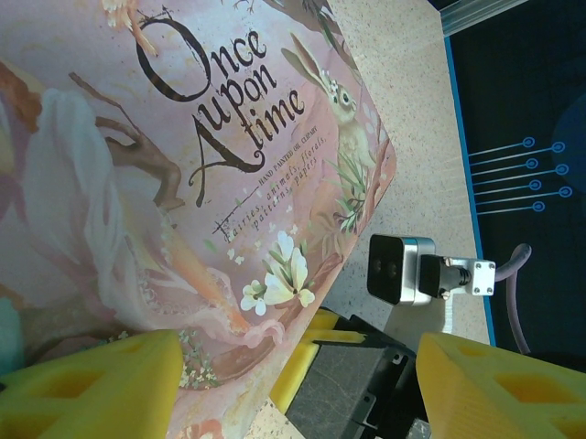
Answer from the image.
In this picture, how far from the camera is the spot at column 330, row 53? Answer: approx. 17.7 cm
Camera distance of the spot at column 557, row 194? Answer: approx. 57.7 cm
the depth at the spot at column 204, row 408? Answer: approx. 10.8 cm
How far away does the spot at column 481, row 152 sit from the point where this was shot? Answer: approx. 64.9 cm
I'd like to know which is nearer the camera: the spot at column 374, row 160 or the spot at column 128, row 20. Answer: the spot at column 128, row 20
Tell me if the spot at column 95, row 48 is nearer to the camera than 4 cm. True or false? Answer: false
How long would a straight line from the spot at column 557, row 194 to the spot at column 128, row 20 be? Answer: approx. 67.5 cm
